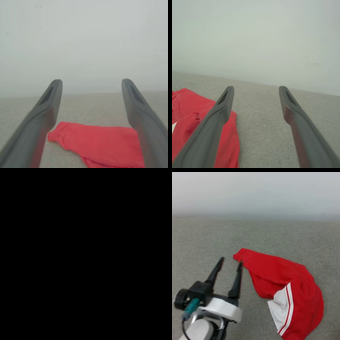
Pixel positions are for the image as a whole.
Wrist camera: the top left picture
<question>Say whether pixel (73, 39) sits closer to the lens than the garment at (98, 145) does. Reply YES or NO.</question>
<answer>NO.</answer>
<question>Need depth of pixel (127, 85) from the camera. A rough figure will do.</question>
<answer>Approximately 10 centimetres.</answer>
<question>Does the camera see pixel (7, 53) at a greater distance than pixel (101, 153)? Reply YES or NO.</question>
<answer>YES.</answer>
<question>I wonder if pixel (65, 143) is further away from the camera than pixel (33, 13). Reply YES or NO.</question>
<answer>NO.</answer>
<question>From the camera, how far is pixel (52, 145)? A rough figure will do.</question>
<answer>Approximately 30 centimetres.</answer>
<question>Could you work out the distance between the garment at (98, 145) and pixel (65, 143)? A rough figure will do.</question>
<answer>Approximately 6 centimetres.</answer>
